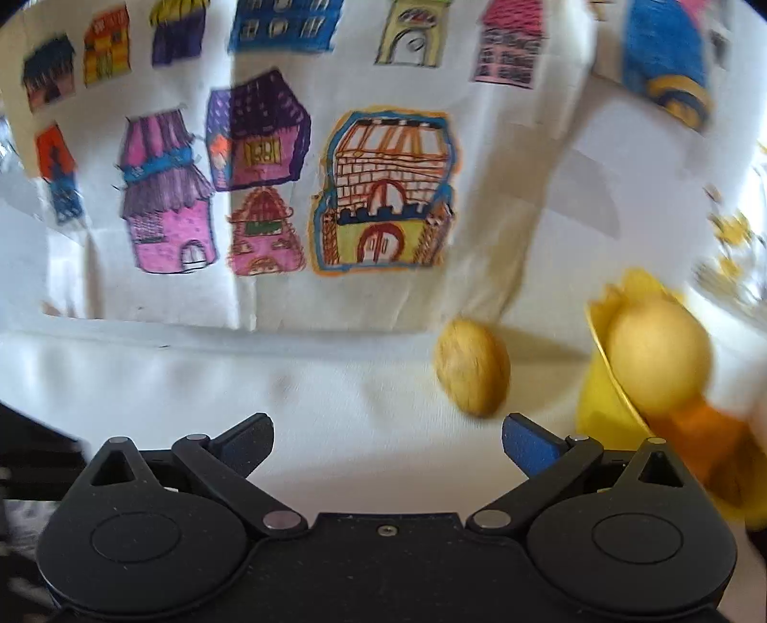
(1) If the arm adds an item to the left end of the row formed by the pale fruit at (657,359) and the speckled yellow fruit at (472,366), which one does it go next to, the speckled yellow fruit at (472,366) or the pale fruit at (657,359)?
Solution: The speckled yellow fruit.
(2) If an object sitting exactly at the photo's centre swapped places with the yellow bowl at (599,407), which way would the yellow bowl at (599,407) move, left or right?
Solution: Left.
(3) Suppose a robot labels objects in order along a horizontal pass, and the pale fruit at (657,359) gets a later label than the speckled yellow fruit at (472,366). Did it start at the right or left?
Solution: Left.
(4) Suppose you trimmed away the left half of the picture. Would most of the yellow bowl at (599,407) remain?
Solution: Yes.
